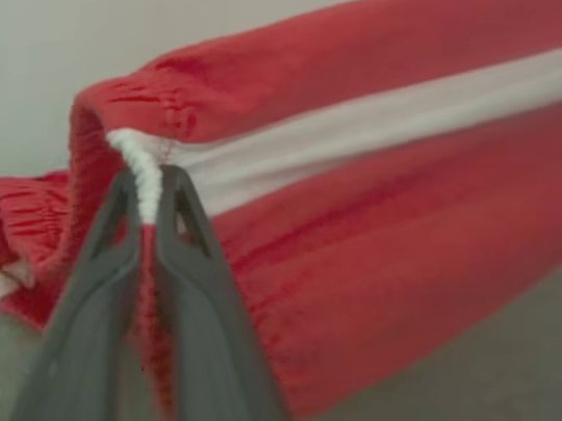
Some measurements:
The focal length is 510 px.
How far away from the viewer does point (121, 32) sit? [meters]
0.364 m
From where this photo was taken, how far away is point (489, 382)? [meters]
0.209 m
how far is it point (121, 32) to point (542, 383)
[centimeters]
32.5 cm
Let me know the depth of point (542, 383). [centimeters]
21.5 cm
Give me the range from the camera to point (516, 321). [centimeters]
24.0 cm
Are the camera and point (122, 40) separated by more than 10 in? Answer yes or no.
Yes
